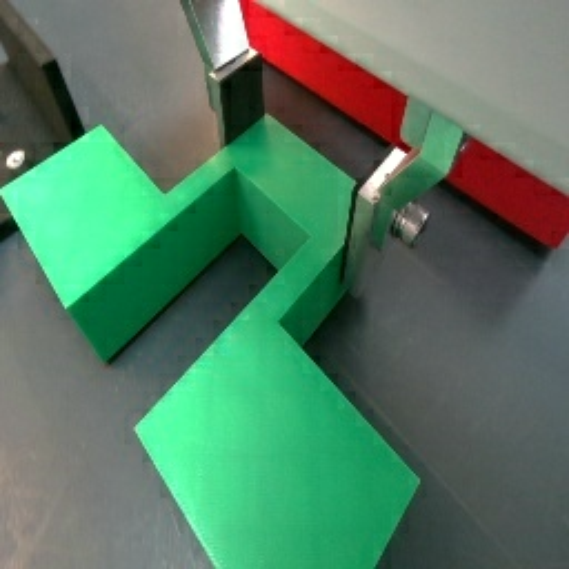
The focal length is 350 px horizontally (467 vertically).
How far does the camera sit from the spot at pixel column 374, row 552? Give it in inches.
Looks like 3.4 inches.
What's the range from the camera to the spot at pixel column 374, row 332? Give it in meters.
It's 0.140 meters away.
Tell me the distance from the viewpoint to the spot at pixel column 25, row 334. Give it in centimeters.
Roughly 14.4 centimeters from the viewpoint.
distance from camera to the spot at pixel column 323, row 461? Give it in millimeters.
95 millimeters from the camera.
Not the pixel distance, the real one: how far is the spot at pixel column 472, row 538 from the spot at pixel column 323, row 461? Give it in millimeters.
Straight line: 55 millimeters.
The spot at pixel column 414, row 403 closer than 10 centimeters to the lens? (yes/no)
No.
